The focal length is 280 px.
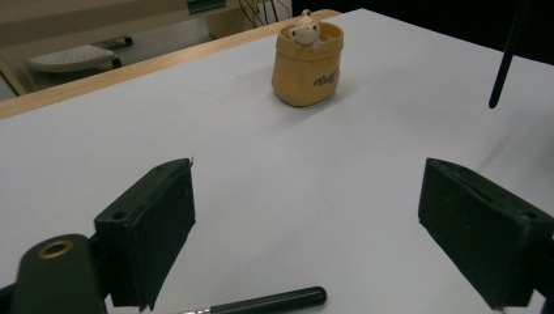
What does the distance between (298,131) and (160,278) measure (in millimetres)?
254

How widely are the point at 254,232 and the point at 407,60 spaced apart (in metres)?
0.372

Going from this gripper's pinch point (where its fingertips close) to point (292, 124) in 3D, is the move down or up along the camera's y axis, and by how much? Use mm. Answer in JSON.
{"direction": "up", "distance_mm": 43}

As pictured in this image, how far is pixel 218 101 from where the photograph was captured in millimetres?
360

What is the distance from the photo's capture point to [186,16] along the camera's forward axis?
1.439 metres

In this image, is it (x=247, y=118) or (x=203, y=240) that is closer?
(x=203, y=240)

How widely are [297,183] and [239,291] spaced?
0.105m

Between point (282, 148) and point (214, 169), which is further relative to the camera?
point (282, 148)

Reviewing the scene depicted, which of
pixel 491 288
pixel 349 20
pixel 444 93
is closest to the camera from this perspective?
pixel 491 288

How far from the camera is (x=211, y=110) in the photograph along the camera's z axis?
0.346 metres

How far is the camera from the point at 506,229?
0.210 ft

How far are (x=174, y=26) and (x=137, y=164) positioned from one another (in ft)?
7.468

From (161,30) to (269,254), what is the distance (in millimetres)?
2354

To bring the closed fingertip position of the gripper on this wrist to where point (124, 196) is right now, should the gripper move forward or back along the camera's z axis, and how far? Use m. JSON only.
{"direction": "back", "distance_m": 0.041}

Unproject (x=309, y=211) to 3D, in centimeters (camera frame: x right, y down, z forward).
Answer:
(2.7, 4.6, 23.9)

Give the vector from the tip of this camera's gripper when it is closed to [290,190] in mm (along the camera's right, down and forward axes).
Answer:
(2, 23, 142)

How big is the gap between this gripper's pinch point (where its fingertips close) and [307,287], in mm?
115

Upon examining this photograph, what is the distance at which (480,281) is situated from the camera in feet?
0.237

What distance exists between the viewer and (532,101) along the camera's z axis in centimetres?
35.4

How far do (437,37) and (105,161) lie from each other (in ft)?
1.828

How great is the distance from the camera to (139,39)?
2.016 meters

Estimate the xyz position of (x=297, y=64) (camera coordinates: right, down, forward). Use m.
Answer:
(0.022, -0.101, 0.313)

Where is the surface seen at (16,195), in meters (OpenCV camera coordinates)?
(-0.233, 0.035, 0.251)

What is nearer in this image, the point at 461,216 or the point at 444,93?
the point at 461,216

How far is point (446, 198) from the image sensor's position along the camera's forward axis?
84 mm

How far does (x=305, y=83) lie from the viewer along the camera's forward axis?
1.061 ft

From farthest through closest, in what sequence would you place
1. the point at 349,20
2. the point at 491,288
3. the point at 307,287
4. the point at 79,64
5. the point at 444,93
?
the point at 79,64 → the point at 349,20 → the point at 444,93 → the point at 307,287 → the point at 491,288
